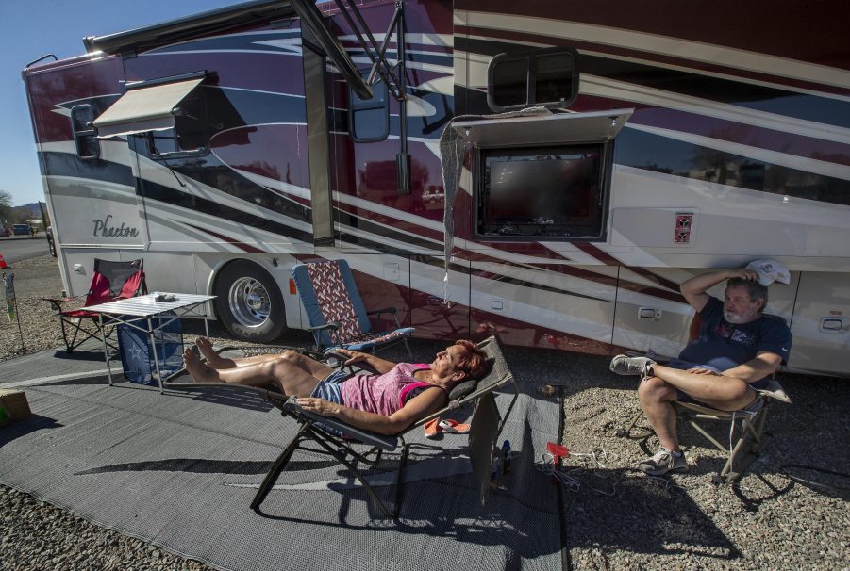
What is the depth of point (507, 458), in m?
2.186
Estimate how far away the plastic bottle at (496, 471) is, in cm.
214.8
